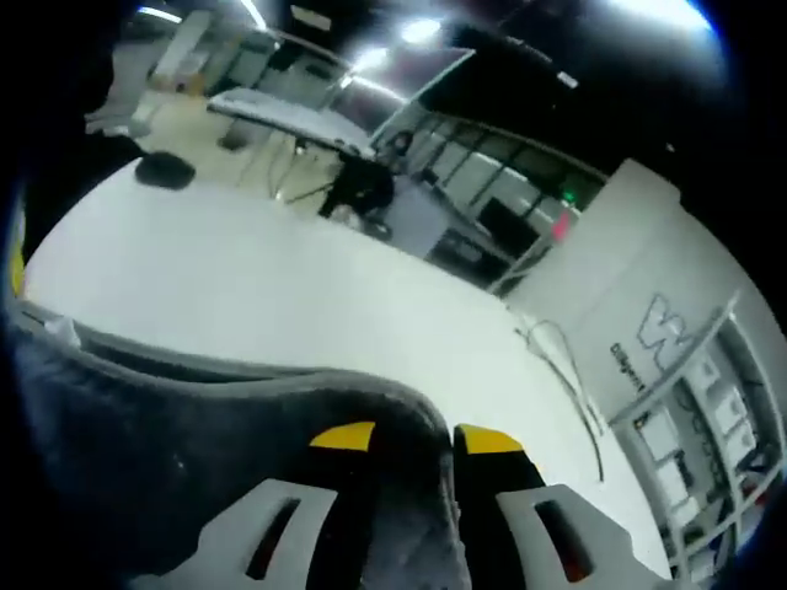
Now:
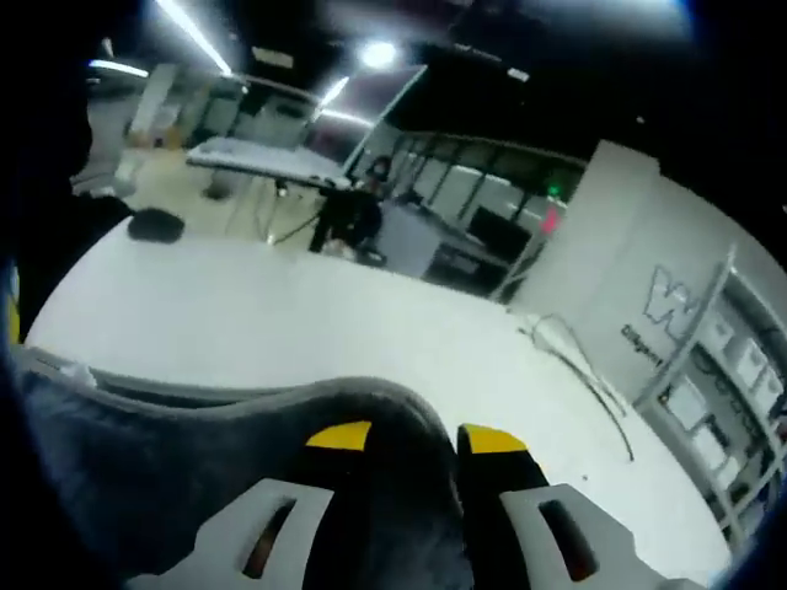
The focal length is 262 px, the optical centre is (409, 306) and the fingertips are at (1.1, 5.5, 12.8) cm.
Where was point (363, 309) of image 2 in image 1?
[361, 286]
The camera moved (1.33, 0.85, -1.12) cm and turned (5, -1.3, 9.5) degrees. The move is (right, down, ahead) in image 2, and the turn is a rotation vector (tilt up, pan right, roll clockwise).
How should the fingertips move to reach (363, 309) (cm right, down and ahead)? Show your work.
In image 1: (361, 286)
Lens distortion: small
Without the rotation = (361, 286) rotated by (-5, 1.3, -9.5) degrees = (366, 316)
Disparity in y = 316 - 309 = 7 px, too small to triangulate
Depth by eye ≈ 34.5 cm
Right of the camera = (x - centre x) · depth / focal length = (363 - 409) · 34.5 / 262 = -6.1 cm
Down from the camera = (y - centre y) · depth / focal length = (309 - 306) · 34.5 / 262 = 0.4 cm
From the fingertips = (right, down, depth) - fingertips = (-6.1, 0.4, 34.5) - (1.1, 5.5, 12.8) = (-7.2, -5.1, 21.7) cm
Would closing now pinch that exact spot? no
